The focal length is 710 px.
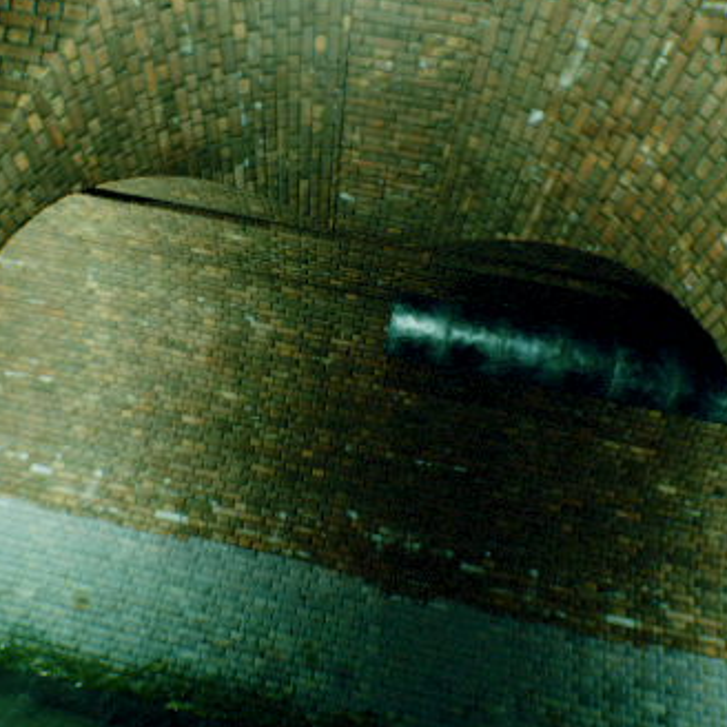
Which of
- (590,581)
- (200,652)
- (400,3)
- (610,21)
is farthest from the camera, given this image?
(590,581)

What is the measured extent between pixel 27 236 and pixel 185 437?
2916mm

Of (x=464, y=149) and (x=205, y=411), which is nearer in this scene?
(x=464, y=149)

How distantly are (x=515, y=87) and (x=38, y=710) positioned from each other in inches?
275

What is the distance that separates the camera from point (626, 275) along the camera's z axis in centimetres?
643

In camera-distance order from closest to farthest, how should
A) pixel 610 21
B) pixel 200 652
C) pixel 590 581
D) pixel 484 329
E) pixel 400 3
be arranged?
pixel 610 21 < pixel 400 3 < pixel 484 329 < pixel 200 652 < pixel 590 581

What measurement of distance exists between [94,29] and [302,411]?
5.13 metres

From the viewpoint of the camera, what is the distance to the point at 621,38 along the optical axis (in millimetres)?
4058

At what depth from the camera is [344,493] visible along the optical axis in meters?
8.26

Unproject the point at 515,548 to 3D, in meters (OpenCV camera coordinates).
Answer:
(1.65, 2.01, 8.22)

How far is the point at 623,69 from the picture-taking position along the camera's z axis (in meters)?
4.18

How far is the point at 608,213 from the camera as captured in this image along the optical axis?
16.3 feet

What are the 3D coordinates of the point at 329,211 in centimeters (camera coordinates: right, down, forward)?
(-33, -141, 640)

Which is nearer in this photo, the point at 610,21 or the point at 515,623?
the point at 610,21

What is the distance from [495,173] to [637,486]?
14.7 feet

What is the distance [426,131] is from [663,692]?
6208mm

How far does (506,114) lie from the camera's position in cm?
496

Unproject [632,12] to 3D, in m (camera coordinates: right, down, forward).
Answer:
(1.49, -1.96, 3.90)

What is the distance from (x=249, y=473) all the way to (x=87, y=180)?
4.41m

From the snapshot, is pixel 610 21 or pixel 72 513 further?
pixel 72 513

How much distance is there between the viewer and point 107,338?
8222 millimetres

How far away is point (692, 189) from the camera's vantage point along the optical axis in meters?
4.26

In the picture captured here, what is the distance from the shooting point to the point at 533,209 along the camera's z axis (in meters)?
5.52
